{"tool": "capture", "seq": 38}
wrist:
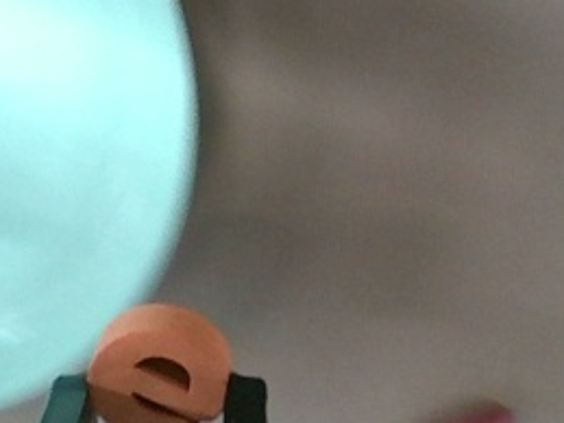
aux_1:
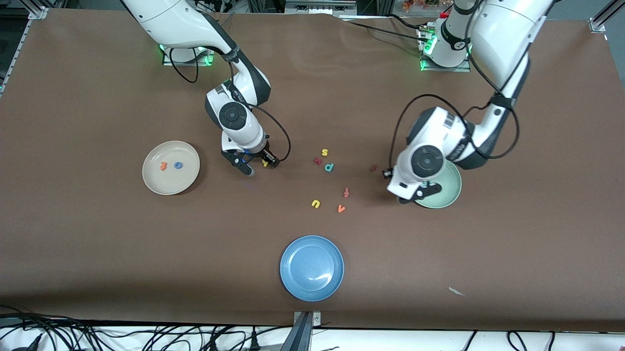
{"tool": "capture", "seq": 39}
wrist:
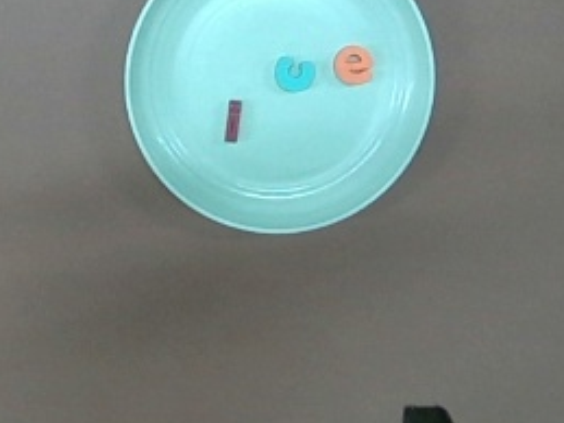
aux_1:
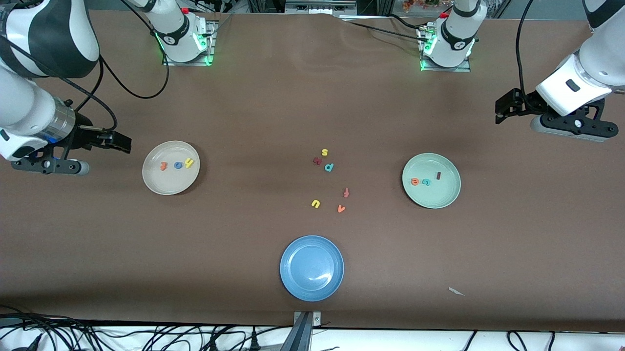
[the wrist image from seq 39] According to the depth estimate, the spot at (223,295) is 597 mm from the camera.
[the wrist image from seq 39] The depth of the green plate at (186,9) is 530 mm.
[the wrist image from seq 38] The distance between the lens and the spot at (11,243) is 230 mm.
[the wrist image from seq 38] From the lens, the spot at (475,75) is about 202 mm away.
